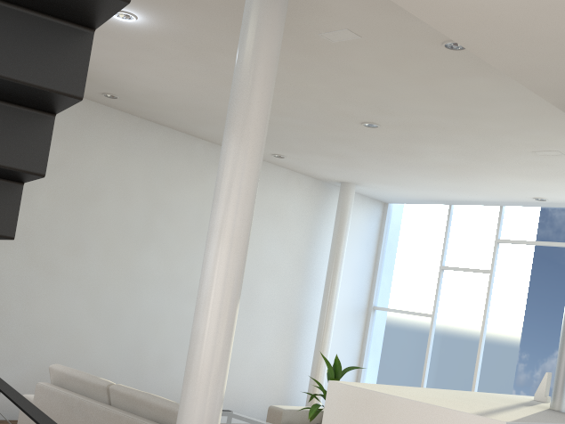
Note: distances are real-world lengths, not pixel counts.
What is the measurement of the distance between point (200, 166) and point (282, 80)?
7.07 feet

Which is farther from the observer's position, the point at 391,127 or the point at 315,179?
the point at 315,179

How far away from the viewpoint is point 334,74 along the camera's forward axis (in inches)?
174

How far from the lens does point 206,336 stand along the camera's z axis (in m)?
2.60

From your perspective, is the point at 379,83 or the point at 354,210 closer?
the point at 379,83

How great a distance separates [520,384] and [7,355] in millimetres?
4512

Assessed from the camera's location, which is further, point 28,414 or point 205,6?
point 205,6

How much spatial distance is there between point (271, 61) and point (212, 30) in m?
1.36

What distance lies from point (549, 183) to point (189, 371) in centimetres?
454

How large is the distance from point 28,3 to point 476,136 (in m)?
3.98

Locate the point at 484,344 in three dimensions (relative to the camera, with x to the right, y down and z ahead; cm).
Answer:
(190, 125, 753)

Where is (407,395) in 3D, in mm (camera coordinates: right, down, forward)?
(470, 693, 2970)

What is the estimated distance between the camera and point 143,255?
626cm

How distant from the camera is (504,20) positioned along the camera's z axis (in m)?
2.87

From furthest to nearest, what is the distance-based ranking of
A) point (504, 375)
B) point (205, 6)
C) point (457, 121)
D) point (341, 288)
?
point (341, 288)
point (504, 375)
point (457, 121)
point (205, 6)

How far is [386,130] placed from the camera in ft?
18.0

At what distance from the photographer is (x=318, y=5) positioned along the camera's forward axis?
138 inches

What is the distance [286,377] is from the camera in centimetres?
754

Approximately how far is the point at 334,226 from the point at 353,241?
0.60m

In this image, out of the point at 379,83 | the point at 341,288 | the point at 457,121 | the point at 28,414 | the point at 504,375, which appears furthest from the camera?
the point at 341,288

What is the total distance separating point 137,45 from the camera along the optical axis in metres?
4.42

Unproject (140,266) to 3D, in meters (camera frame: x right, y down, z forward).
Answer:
(-1.14, 0.44, 6.24)

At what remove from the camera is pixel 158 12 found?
386 centimetres
